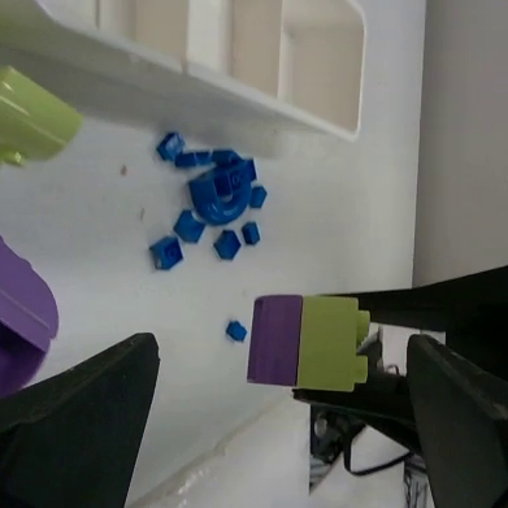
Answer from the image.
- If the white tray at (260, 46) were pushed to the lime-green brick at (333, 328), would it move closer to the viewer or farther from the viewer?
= closer
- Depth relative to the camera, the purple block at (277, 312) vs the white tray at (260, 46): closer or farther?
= closer
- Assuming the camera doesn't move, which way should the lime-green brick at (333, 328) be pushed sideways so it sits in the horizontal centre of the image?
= left
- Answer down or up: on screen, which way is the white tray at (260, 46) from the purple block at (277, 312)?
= up
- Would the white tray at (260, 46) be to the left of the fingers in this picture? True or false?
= True
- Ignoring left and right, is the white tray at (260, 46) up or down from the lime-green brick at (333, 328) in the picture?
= up
